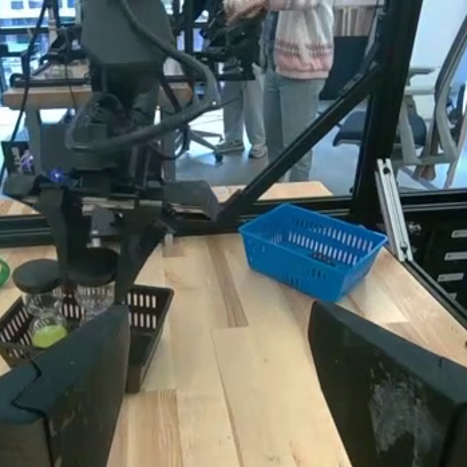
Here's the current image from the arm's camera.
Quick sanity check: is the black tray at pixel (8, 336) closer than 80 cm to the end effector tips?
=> yes
